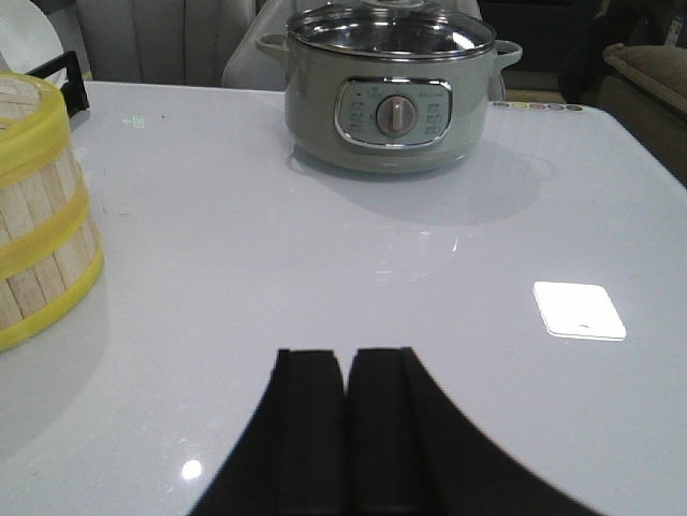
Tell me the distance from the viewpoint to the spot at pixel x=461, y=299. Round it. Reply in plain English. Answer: I'd estimate 43 centimetres.
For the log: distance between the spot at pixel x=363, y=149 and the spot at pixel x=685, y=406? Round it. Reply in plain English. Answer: Roughly 36 centimetres in a straight line.
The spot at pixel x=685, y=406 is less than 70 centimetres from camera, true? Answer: yep
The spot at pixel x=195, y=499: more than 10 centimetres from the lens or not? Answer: yep
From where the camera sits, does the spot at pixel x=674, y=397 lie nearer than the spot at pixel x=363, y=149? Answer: yep
